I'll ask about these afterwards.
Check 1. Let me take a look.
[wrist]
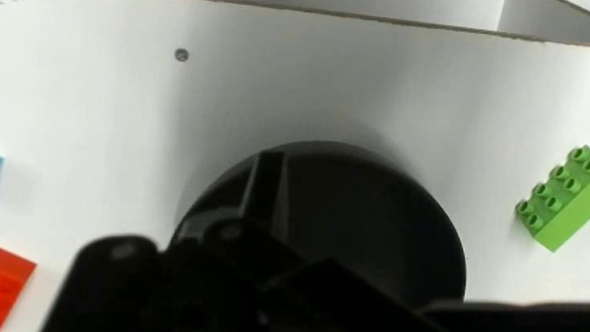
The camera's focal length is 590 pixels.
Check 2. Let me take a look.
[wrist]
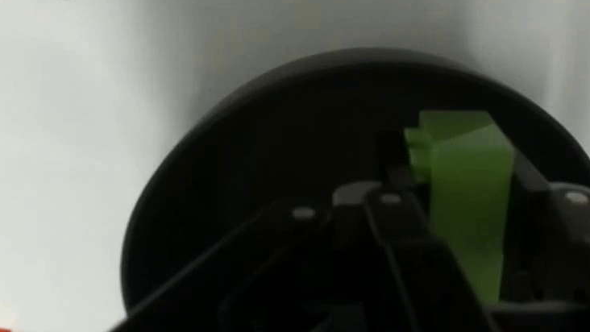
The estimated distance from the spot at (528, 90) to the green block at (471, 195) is 4.9 inches.
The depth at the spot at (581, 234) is 4.2 inches.
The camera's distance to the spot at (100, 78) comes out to 9.5 inches.
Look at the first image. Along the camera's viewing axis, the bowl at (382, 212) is 13.8 inches out.
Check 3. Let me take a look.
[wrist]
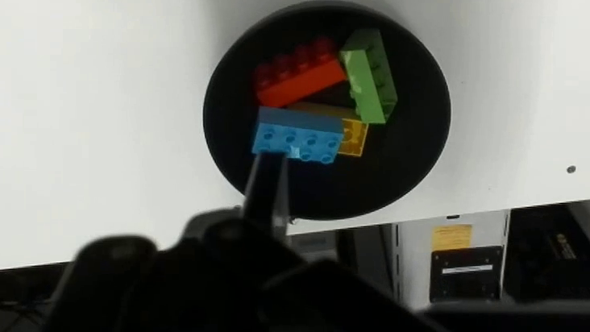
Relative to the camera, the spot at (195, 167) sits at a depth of 19.7 inches.
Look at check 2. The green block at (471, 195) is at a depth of 5.5 inches.
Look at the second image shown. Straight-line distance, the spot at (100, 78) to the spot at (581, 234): 7.6 inches.
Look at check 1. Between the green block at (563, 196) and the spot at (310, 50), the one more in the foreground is the spot at (310, 50).
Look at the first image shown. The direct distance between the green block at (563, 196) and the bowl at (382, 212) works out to 6.0 inches.
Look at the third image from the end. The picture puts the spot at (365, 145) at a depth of 14.5 inches.
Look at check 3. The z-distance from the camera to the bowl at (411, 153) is 17.9 inches.
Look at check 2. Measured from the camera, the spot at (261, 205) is 10.1 inches away.
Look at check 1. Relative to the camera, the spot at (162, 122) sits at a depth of 14.3 inches.
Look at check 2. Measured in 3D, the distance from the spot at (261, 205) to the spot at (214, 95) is 2.0 inches.
